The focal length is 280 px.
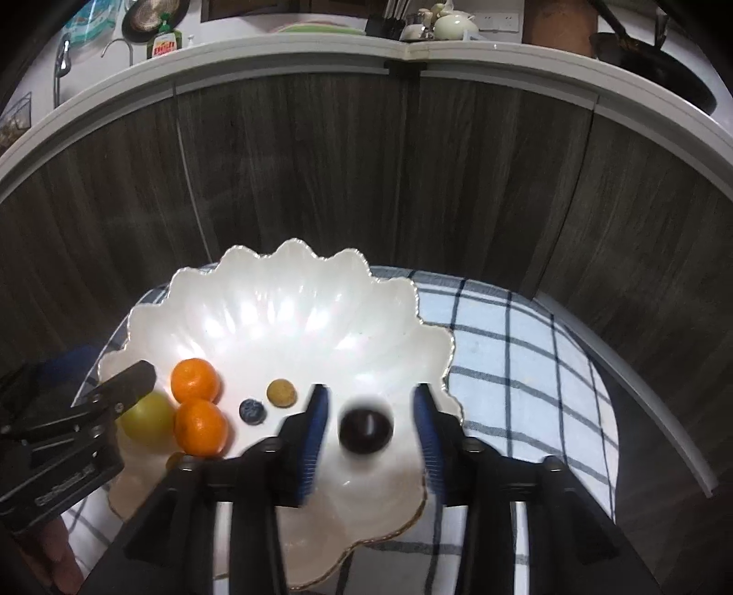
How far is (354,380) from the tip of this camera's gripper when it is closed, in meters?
0.11

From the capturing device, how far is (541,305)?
419mm

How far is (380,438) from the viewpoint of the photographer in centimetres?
17.7

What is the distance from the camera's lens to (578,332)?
367 mm

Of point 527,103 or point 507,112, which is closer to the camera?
point 527,103

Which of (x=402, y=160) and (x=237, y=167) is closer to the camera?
(x=237, y=167)

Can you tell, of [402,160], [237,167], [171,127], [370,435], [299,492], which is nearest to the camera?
[299,492]

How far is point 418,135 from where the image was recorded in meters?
0.49

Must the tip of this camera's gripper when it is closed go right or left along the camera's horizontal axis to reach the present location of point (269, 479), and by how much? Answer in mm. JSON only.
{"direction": "left", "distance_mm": 28}

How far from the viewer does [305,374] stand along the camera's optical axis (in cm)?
23.9

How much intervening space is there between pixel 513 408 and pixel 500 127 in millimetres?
408

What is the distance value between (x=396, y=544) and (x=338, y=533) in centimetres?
5.3

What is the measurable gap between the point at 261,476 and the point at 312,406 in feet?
0.14

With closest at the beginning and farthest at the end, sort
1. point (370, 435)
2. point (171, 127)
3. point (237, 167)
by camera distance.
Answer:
point (370, 435), point (171, 127), point (237, 167)

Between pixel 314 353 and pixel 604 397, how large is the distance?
1.032ft

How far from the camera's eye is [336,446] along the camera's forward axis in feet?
0.64

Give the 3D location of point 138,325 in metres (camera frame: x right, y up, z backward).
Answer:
(-0.213, -0.009, -0.195)

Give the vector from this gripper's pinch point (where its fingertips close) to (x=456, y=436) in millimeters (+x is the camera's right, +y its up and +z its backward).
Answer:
(27, -2, 48)

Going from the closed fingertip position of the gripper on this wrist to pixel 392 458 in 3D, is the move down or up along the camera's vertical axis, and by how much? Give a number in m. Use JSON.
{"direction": "down", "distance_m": 0.058}

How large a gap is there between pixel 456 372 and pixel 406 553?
16.3 cm

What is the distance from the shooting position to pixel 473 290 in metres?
0.33

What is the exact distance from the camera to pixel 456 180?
469mm

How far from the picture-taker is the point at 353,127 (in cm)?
45.8

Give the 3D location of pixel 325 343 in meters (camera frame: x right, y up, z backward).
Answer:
(-0.041, -0.026, -0.261)

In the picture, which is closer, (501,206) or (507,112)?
(507,112)

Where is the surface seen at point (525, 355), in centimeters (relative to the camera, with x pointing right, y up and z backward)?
(15.9, -4.2, -25.5)

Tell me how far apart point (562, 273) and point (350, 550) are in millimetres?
445
